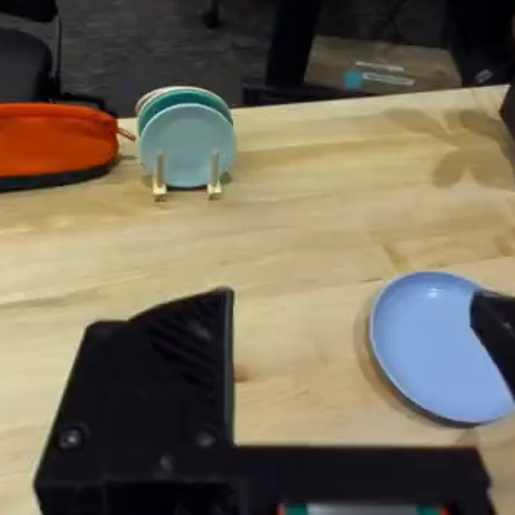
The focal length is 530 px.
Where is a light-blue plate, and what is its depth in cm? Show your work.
Pixel: (433, 358)
Endpoints: (412, 273), (457, 422)
Apparent span = sqrt((457 - 412)^2 + (422 - 273)^2) = 156 px
Physical span ≈ 16.9 cm
Distance = focal length * physical span / apparent span = 530 * 16.9 / 156 = 57.4 cm
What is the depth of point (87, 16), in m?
2.333
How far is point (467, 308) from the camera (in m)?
0.619
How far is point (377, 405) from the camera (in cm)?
54.9
